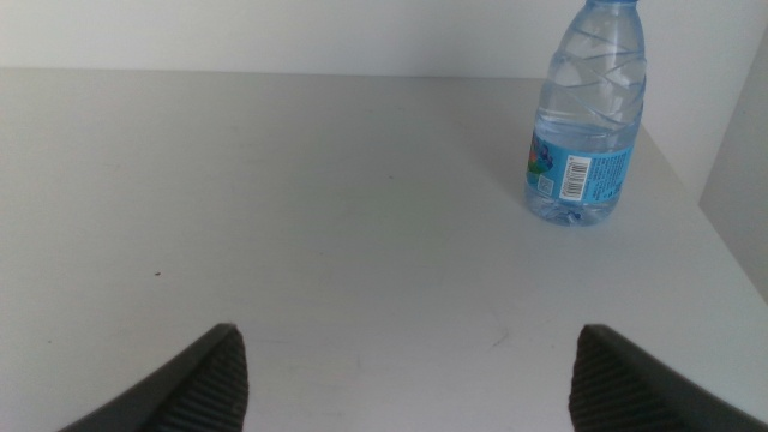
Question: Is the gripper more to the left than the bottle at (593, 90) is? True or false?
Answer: True

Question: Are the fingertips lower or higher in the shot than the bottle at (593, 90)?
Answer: Lower

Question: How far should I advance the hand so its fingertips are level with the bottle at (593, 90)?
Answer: 23.4 centimetres

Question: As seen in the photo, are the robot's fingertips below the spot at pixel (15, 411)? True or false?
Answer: False

